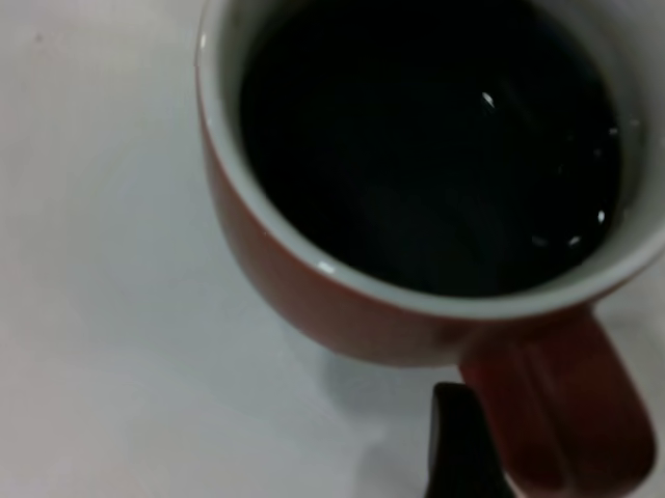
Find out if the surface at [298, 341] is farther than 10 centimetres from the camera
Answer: Yep
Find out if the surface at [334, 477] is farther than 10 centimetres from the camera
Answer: Yep
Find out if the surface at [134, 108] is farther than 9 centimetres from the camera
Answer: Yep
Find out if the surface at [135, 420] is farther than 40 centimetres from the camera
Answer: Nope
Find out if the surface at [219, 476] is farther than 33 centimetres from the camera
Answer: Nope
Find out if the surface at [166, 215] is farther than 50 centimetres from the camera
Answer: Nope
